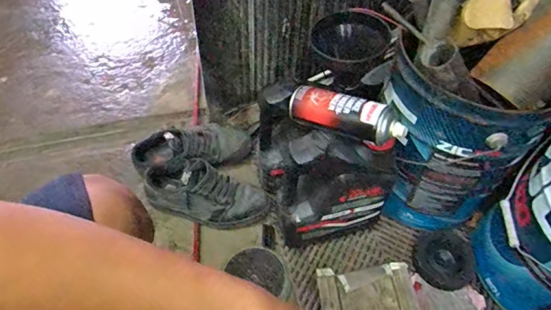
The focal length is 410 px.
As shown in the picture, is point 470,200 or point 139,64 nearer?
point 470,200

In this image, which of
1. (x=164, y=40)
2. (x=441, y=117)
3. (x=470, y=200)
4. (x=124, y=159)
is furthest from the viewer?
(x=164, y=40)

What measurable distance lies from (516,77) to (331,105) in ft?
0.931

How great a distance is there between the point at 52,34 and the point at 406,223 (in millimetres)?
1190

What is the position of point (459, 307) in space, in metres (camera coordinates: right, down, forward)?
(0.349, 0.288, 0.781)

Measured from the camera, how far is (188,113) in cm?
110.3

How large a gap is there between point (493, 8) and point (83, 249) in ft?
2.114

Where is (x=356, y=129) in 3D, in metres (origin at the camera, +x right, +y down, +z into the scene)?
(0.124, -0.039, 0.626)

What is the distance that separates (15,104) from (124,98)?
0.279 metres

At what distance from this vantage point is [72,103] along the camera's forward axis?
3.653 ft

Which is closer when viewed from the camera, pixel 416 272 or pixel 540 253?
pixel 540 253

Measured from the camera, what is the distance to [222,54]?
0.909m

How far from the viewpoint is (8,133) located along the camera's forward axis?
1.036 m

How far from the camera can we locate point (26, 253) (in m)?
0.296

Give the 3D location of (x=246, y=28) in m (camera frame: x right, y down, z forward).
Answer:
(-0.061, -0.268, 0.875)

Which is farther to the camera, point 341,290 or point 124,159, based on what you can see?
point 124,159

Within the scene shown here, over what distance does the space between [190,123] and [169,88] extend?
0.477ft

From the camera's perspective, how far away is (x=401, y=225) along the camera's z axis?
2.894ft

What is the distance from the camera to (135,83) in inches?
46.19

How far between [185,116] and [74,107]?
30.1 centimetres

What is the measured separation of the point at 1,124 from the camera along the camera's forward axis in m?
1.053

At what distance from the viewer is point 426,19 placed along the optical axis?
68.0cm

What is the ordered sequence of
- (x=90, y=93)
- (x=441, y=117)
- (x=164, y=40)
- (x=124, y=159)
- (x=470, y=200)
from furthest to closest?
(x=164, y=40) → (x=90, y=93) → (x=124, y=159) → (x=470, y=200) → (x=441, y=117)
